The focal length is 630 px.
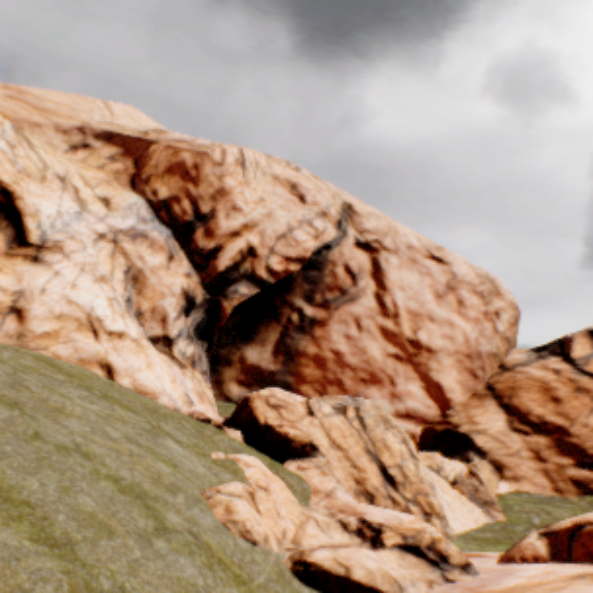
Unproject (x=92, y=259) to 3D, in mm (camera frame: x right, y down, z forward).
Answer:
(-9411, -1645, 28120)

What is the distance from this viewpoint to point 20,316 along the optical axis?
23.5 m

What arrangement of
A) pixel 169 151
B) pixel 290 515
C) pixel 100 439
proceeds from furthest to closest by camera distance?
pixel 169 151
pixel 290 515
pixel 100 439

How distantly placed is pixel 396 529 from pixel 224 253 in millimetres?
19946

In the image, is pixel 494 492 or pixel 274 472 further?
pixel 494 492

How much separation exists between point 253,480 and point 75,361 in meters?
10.0

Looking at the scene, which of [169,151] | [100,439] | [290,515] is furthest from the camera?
[169,151]

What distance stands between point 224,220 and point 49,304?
11658 millimetres

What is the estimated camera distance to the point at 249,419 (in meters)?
24.0

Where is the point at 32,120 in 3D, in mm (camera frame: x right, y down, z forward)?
(-16081, -10539, 37417)

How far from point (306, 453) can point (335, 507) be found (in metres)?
4.22

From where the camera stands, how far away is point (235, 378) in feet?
116

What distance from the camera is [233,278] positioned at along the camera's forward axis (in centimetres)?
3348

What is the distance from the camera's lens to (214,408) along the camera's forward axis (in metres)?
29.8

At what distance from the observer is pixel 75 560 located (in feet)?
31.7

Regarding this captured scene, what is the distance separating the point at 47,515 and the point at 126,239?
22.2 meters

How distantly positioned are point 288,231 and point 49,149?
1368 cm

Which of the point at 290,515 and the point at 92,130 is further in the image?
the point at 92,130

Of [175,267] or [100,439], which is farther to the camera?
[175,267]

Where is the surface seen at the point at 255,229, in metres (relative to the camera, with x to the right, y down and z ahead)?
(-2.39, -3.49, 34.44)

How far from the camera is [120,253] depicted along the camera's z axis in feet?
98.4

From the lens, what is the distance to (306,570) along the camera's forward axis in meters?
13.6

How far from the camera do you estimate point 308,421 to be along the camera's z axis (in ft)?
78.1
